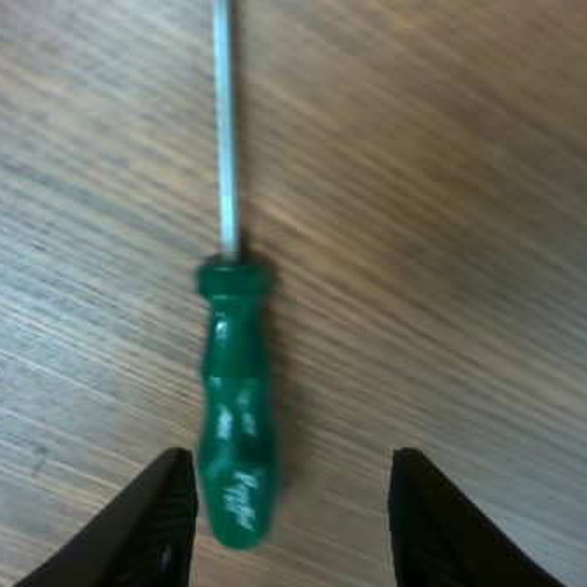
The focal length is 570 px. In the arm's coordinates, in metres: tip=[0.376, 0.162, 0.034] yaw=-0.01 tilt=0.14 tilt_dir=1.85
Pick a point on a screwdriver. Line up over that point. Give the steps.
Screwdriver: at (236, 463)
Going straight down, the gripper lands at: (303, 352)
Offset right in the image ~ -0.014 m
Offset up in the image ~ -0.020 m
Image right, in the arm's axes = (cos(yaw), sin(yaw)) = (cos(-0.01), sin(-0.01)) = (1.000, -0.010)
Image up, in the arm's axes = (-sin(yaw), cos(yaw)) = (0.010, 1.000)
Move = offset right * image right + offset up * image up = -0.014 * (1.000, -0.010) + (-0.020) * (0.010, 1.000) = (-0.014, -0.020) m
Goal = tip + move = (0.376, 0.162) + (-0.014, -0.020) = (0.362, 0.142) m
Distance to move = sqrt((-0.014)**2 + (-0.020)**2) = 0.024 m
Lined up before the move (within 0.02 m)? 0.024 >= 0.02, so no
